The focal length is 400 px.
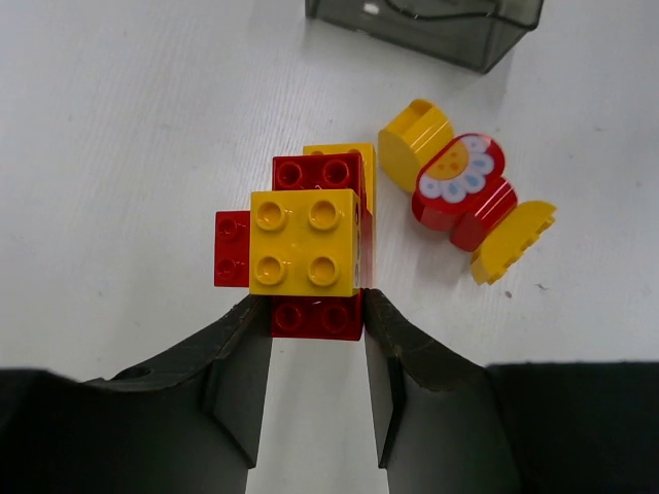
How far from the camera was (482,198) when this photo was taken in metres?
0.25

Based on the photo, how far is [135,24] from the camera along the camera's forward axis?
0.980ft

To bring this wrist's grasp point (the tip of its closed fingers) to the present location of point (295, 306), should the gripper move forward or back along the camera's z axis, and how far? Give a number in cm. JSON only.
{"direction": "back", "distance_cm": 1.9}

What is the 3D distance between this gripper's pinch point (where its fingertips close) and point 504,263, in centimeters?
15.1

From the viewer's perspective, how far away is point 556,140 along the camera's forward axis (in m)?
0.32

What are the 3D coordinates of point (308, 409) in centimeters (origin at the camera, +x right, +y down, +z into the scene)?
(-1.7, 10.9, 28.1)

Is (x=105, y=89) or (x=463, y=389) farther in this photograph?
(x=105, y=89)

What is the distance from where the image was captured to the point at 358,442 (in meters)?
0.28

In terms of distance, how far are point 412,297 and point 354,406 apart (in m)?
0.09

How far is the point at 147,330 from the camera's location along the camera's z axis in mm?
278

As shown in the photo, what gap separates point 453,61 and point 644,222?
0.654ft

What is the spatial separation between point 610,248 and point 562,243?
0.04 m

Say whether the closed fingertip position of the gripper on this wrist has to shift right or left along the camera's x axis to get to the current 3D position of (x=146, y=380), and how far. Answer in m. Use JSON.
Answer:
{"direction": "left", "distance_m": 0.025}

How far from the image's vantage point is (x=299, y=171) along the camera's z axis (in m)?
0.13

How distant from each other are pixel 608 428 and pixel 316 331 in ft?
0.35

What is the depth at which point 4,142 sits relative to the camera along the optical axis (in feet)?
0.92

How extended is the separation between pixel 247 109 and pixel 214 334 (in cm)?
24.1

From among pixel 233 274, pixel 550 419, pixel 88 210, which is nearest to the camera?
pixel 550 419

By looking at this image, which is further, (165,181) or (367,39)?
(367,39)

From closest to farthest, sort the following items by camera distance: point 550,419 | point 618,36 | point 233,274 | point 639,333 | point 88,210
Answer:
point 550,419 < point 233,274 < point 88,210 < point 639,333 < point 618,36

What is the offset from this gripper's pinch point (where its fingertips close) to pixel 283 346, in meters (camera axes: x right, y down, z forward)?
(-0.029, 0.050, 0.135)

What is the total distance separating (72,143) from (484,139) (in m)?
0.28

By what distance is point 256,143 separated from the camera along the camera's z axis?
0.30 metres

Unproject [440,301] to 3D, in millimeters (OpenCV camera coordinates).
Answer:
(79, 36, 297)

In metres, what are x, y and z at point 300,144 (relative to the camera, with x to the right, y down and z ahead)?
(-0.024, -0.081, 0.301)

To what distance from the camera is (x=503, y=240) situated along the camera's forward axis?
9.91 inches

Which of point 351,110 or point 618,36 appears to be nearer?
point 351,110
